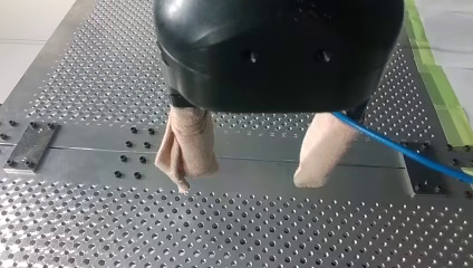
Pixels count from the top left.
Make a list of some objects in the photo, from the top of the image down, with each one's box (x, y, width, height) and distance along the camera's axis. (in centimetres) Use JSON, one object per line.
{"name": "green tape", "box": [405, 0, 68, 146], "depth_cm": 59.1}
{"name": "metal connecting plate", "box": [3, 122, 56, 51], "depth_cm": 54.6}

